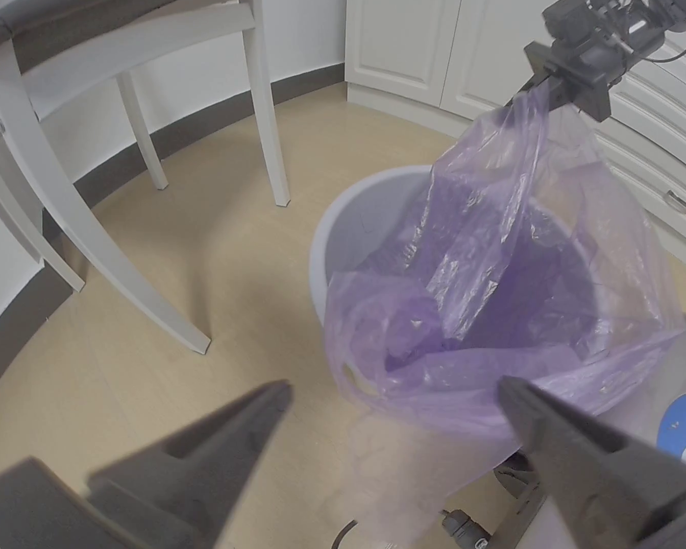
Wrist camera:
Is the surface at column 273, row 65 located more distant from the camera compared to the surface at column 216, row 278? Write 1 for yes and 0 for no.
1

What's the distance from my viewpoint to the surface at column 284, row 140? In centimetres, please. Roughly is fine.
74 cm

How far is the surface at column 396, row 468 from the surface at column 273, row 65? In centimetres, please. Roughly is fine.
118 cm

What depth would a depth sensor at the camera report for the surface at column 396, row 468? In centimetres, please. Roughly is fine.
28 cm

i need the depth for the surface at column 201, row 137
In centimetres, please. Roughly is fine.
77 cm

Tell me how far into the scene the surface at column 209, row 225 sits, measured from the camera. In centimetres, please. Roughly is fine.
54 cm

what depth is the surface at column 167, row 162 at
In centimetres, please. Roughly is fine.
70 cm

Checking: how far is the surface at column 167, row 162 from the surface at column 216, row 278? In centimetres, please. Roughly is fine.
52 cm

